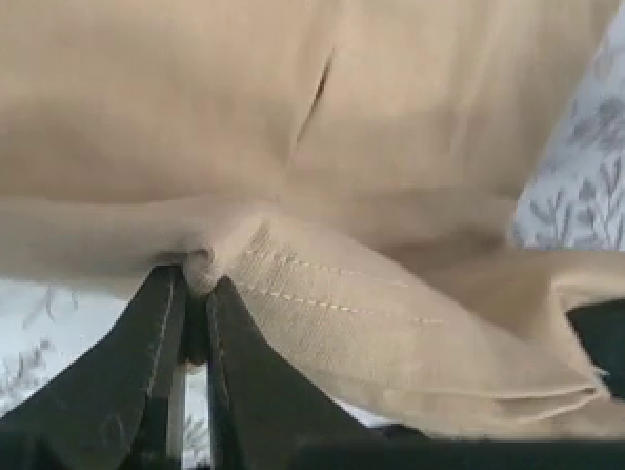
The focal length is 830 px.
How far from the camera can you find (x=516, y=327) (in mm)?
248

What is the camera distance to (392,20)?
0.807 feet

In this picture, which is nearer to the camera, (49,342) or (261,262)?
(261,262)

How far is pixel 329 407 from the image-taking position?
8.8cm

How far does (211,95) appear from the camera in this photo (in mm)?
217

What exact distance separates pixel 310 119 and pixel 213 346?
146 millimetres

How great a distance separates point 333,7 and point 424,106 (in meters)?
0.056

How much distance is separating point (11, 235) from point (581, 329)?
0.164 m

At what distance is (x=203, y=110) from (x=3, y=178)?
2.21 inches

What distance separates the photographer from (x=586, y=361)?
9.93 inches

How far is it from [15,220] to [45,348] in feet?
0.187

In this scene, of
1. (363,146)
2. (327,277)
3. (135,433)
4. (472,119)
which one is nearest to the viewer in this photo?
(135,433)

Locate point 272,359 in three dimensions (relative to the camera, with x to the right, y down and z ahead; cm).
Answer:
(-0.5, 1.5, 10.1)

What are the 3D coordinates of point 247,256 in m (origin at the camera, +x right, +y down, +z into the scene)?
(-0.014, 0.004, 0.170)

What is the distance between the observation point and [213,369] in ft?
0.318

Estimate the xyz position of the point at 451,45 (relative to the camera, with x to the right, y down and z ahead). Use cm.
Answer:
(4.3, -6.0, 26.6)

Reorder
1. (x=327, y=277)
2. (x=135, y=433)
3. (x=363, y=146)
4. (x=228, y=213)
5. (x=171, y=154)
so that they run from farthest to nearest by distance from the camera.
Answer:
(x=363, y=146)
(x=171, y=154)
(x=327, y=277)
(x=228, y=213)
(x=135, y=433)

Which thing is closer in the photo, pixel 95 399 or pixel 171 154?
pixel 95 399

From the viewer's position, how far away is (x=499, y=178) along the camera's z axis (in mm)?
312

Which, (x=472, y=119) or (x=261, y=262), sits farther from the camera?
(x=472, y=119)

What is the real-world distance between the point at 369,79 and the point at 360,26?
1.8 cm

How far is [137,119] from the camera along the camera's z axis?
0.675 feet

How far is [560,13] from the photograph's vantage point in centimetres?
28.9
